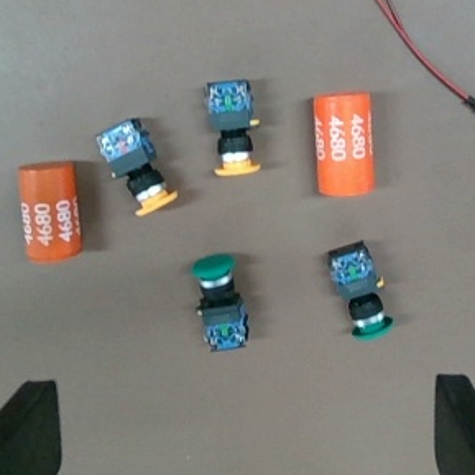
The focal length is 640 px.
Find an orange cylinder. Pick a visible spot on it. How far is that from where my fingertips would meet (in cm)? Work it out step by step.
Where the fingertips would meet: at (251, 392), depth: about 16.4 cm
Orange cylinder: at (342, 115), depth: about 49.9 cm
Forward = object depth - fingertip depth = 49.9 - 16.4 = 33.5 cm
Right of the fingertips: about 5.1 cm
Down from the fingertips: about -9.0 cm
Distance = sqrt(forward^2 + right^2 + down^2) = sqrt(33.5^2 + 5.1^2 + (-9.0)^2) = 35.1 cm
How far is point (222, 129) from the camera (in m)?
0.521
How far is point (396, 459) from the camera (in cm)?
59.0
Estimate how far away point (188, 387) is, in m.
0.588
